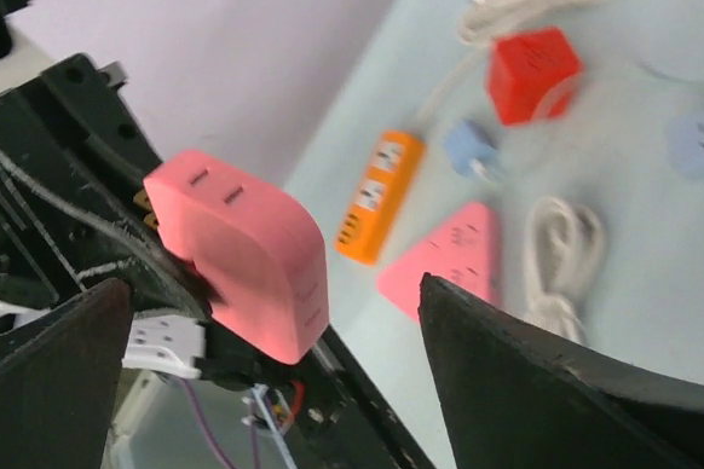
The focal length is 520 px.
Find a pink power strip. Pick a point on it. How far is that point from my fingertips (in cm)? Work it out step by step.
Where the fingertips would meet: pixel (274, 283), depth ≈ 14.9 cm
Pink power strip: pixel (238, 227), depth ≈ 13.4 cm
Ahead = object depth - fingertip depth = 13.4 - 14.9 = -1.5 cm
Right of the fingertips ≈ -0.9 cm
Down from the fingertips ≈ -1.6 cm
Straight-line distance = √(ahead² + right² + down²) = √((-1.5)² + (-0.9)² + (-1.6)²) = 2.4 cm
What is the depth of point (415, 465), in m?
0.50
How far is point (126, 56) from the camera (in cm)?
71.2
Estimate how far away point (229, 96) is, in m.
0.80
